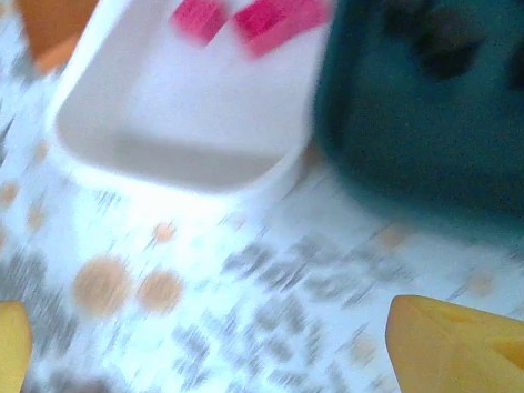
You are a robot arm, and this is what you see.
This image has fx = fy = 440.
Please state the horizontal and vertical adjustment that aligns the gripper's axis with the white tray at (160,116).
1.3 inches to the left, then 1.5 inches down

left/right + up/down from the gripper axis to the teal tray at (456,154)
5.8 inches to the right, then 1.3 inches down

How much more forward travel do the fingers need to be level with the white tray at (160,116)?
9.3 inches

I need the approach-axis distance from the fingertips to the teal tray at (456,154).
6.1 inches

